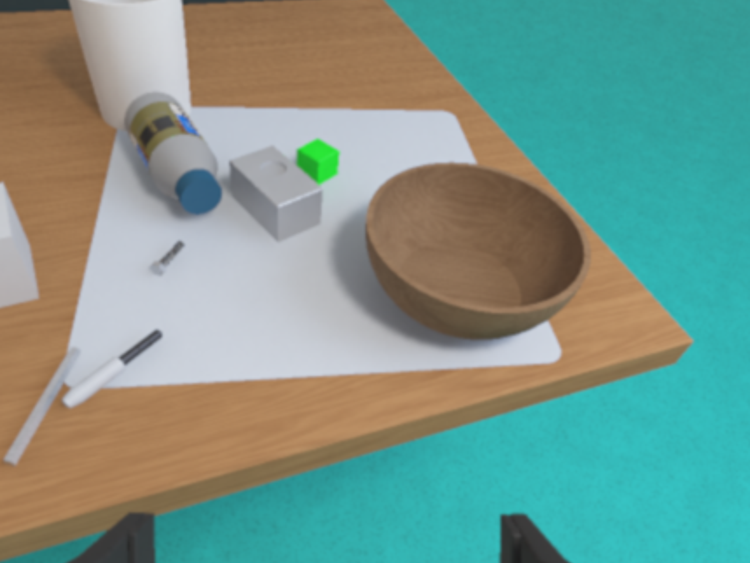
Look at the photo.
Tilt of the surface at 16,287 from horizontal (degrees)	90
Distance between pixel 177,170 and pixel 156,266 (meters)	0.073
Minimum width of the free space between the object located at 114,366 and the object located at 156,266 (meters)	0.049
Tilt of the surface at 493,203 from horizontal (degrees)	70
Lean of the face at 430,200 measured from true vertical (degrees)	22
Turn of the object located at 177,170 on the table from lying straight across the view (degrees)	59
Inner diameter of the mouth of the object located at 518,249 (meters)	0.133
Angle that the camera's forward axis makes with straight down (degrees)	45
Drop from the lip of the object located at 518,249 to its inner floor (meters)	0.052
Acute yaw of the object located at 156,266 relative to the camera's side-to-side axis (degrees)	69
